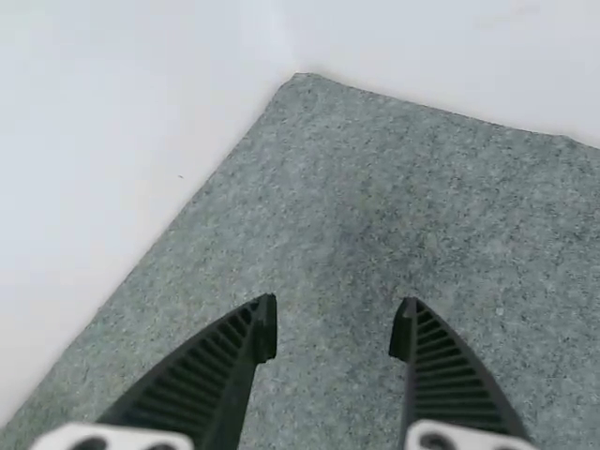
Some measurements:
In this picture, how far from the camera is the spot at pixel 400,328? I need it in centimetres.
11.3
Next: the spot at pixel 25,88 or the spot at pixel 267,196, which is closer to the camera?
spot at pixel 25,88
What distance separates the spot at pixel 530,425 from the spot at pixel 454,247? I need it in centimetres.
13.0
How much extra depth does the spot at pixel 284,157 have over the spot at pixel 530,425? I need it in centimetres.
16.3
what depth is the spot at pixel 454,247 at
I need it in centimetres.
33.5
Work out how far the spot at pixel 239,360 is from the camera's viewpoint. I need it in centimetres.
10.1
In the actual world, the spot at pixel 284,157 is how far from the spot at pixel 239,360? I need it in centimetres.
34.7
